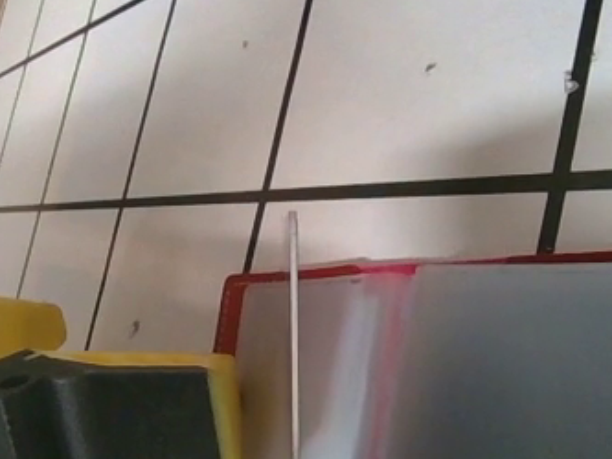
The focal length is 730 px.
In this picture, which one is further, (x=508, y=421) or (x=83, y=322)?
(x=83, y=322)

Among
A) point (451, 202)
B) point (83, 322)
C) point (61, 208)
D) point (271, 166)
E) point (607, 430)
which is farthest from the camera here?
point (61, 208)

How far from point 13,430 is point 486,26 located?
13.5cm

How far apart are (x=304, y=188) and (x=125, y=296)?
0.10 m

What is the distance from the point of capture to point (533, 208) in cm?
14.9

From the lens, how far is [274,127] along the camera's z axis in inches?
9.06

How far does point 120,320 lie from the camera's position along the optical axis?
0.903ft

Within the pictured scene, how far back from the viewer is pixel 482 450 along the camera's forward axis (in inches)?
5.24

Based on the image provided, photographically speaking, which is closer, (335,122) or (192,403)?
(192,403)

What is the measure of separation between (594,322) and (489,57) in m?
0.07

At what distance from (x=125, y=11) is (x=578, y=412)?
304 millimetres

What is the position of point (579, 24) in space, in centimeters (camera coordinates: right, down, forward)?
(5.6, -4.2, 15.4)

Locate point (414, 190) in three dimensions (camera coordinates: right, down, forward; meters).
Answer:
(0.026, -0.009, 0.176)

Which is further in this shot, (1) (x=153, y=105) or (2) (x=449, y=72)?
(1) (x=153, y=105)

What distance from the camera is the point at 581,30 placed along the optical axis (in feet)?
0.50

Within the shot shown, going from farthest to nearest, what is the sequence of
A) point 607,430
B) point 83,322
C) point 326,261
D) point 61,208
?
point 61,208, point 83,322, point 326,261, point 607,430

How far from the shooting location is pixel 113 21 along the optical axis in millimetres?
369

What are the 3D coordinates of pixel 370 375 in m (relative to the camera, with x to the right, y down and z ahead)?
(0.014, 0.033, 0.162)

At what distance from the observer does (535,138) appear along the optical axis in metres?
0.15

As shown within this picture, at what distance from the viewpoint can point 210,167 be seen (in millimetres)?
253

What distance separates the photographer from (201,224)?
0.25 metres

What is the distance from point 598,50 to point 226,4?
0.16 meters

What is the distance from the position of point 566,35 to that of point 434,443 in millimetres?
88
